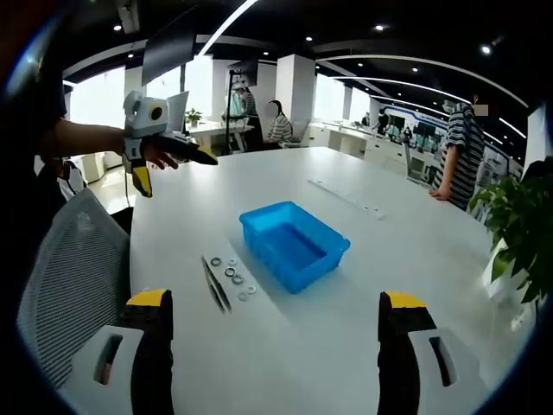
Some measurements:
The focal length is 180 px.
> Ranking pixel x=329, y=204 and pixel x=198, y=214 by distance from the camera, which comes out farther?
pixel x=329, y=204
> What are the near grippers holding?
Nothing
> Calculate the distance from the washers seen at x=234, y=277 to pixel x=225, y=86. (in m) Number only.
4.41
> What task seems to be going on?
Small metal rings seem to be about to be picked up and sorted into a container.
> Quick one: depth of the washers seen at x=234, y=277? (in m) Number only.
0.27
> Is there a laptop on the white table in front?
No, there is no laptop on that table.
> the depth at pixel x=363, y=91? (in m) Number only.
4.66
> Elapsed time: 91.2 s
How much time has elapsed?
The elapsed time is 91.2 s.
